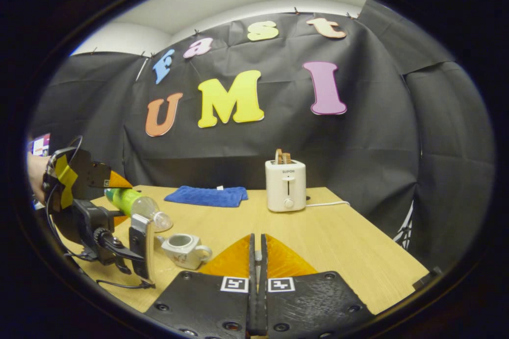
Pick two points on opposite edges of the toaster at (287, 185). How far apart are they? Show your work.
True size: about 12.2 cm
Endpoints: (266, 186), (306, 185)
Size in the image = sqrt((306 - 266)^2 + (186 - 185)^2) = 40 px
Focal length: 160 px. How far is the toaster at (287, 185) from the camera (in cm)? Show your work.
Depth = focal length * true size / size in the image = 160 * 12.2 / 40 = 48.8 cm
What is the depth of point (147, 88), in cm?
88.7
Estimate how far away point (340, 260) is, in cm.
22.0
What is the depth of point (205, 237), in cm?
34.4
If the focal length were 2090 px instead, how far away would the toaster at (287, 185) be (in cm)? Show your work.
Depth = focal length * true size / size in the image = 2090 * 12.2 / 40 = 637.5 cm
